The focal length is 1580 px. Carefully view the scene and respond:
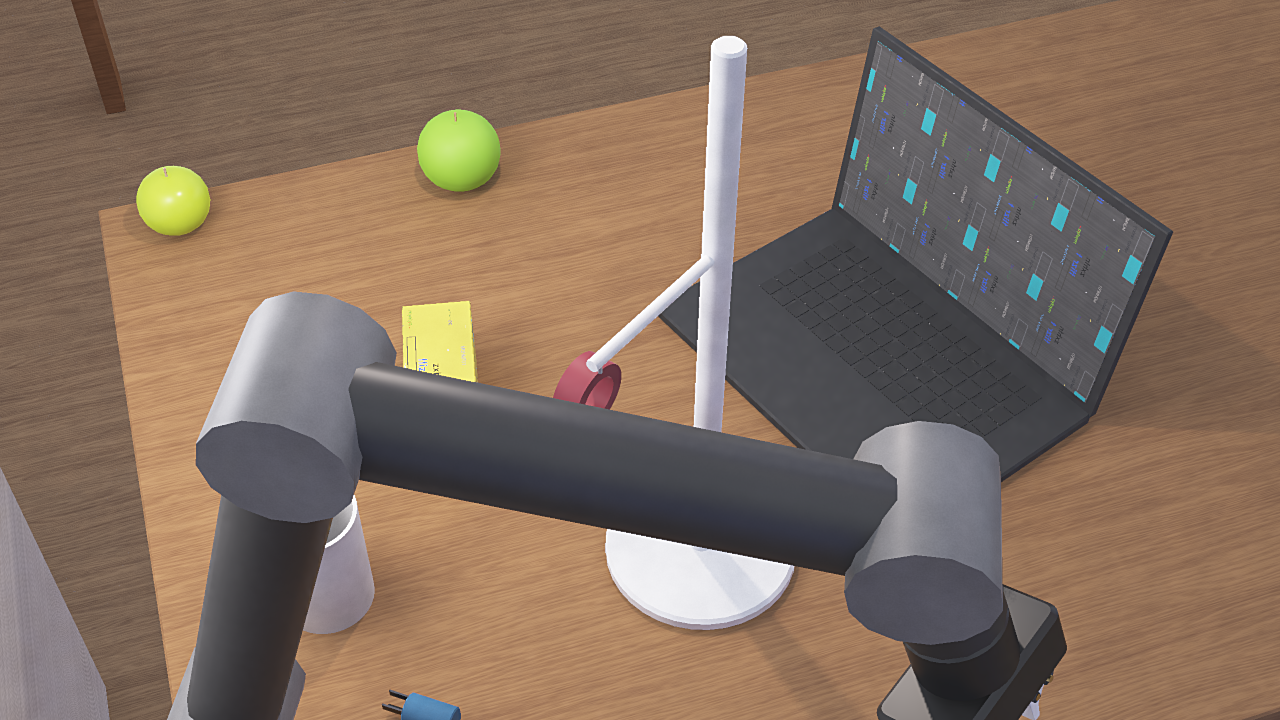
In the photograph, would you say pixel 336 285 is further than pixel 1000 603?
Yes

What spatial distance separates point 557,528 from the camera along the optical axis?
1.339 metres

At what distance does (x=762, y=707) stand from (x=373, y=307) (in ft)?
1.820

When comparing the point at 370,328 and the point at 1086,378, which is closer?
the point at 370,328

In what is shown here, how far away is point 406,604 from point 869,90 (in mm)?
639

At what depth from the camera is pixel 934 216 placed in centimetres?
147.5

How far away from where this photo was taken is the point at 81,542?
2363 millimetres

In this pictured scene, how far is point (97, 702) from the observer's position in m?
2.102

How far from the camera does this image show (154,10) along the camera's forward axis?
10.698ft

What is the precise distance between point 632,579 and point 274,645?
405 mm

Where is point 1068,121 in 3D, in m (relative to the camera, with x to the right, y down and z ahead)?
(0.463, -0.258, 1.703)

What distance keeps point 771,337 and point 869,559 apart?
688 mm

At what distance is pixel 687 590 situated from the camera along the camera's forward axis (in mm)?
1281

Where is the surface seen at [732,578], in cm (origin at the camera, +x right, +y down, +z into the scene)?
(7.6, 17.8, 128.9)

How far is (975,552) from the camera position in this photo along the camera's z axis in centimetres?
78.8

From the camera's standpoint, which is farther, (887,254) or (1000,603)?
(887,254)

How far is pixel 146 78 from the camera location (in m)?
3.110
